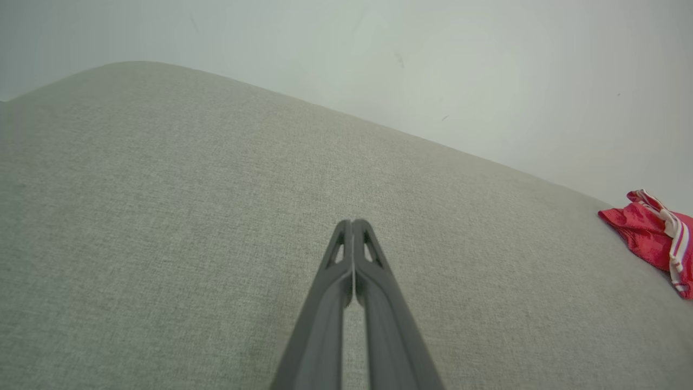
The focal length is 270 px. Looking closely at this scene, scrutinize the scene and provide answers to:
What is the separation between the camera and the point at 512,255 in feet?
0.818

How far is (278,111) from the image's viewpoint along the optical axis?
1.126 feet

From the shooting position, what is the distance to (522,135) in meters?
0.695

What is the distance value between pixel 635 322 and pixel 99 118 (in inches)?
20.55

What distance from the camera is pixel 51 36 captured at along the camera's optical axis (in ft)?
1.752

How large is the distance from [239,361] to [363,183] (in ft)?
0.571

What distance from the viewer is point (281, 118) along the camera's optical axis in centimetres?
32.4

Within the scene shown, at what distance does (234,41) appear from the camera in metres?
0.548

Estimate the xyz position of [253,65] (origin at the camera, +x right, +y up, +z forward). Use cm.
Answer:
(-19.6, 26.0, 57.6)

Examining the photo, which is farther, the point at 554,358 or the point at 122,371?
the point at 554,358

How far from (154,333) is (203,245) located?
5.2cm

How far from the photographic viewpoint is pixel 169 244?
0.524ft

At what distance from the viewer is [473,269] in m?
0.220

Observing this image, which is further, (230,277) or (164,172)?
(164,172)

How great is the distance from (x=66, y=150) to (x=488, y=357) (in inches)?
13.07

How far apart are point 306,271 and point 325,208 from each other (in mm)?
60

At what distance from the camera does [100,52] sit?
1.830ft

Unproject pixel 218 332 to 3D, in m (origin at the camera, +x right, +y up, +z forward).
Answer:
(-0.065, -0.076, 0.136)

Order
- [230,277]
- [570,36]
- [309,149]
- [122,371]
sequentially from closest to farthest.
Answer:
1. [122,371]
2. [230,277]
3. [309,149]
4. [570,36]

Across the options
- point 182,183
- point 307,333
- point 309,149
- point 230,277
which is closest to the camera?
point 307,333

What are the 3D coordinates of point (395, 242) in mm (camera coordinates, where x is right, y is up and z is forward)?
(40, -45, 213)

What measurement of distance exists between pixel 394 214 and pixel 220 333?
0.158 meters

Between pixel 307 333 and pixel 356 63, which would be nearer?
pixel 307 333
